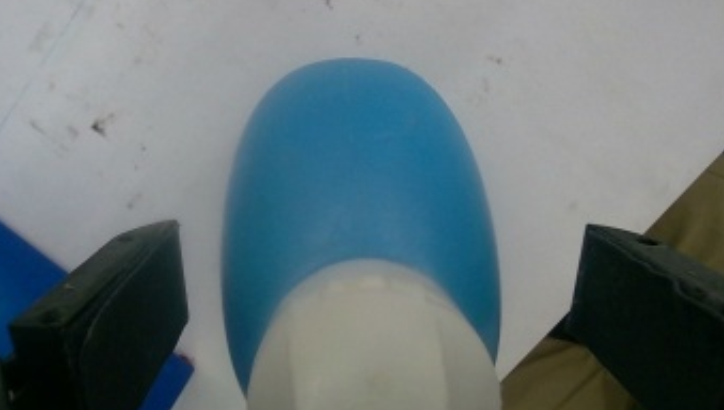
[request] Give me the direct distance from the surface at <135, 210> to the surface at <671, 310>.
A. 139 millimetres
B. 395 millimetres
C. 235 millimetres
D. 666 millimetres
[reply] C
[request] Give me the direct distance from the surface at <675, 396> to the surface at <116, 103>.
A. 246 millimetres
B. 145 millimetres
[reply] A
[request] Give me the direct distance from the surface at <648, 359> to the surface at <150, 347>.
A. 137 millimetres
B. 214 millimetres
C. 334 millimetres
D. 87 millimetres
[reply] D
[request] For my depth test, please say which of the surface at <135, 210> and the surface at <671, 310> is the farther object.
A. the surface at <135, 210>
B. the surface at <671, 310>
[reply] A
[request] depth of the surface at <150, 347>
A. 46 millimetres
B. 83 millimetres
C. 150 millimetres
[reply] B
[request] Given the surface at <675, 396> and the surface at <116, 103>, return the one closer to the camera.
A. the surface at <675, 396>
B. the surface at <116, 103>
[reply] A
